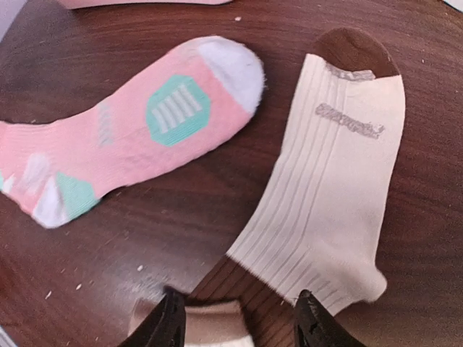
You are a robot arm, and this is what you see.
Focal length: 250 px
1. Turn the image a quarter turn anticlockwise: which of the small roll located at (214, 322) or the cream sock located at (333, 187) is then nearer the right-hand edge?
the small roll
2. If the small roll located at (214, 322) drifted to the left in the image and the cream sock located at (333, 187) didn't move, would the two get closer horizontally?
no
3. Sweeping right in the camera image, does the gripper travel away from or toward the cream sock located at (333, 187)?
toward
